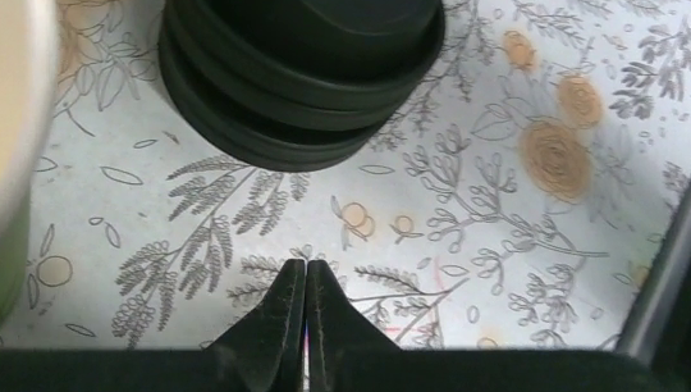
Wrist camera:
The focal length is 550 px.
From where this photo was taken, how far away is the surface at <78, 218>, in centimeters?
~16.0 centimeters

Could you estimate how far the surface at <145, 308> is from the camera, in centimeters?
~16.0 centimeters

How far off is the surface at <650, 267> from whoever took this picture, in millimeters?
~254 millimeters

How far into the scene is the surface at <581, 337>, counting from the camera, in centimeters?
~22.4 centimeters

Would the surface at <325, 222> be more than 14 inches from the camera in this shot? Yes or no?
no

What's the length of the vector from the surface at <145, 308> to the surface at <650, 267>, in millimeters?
~218 millimeters

